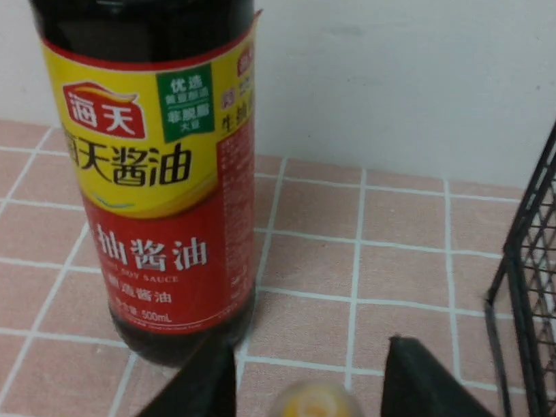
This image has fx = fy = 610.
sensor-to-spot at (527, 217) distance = 26 cm
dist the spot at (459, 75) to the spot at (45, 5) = 22 cm
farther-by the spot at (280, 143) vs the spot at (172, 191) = 18 cm
